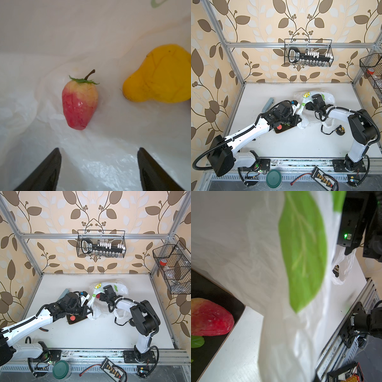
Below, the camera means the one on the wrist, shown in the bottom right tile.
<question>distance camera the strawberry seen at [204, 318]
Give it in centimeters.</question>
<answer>Somewhere near 17.6 centimeters.</answer>
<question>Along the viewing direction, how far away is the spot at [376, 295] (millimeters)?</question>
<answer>Depth: 545 millimeters.</answer>
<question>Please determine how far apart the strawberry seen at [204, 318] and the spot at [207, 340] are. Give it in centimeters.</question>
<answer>Looks like 5.0 centimeters.</answer>
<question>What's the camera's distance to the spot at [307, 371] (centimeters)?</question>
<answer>The spot at [307, 371] sits about 6.1 centimeters away.</answer>
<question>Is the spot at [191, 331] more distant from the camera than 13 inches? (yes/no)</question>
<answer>No.</answer>
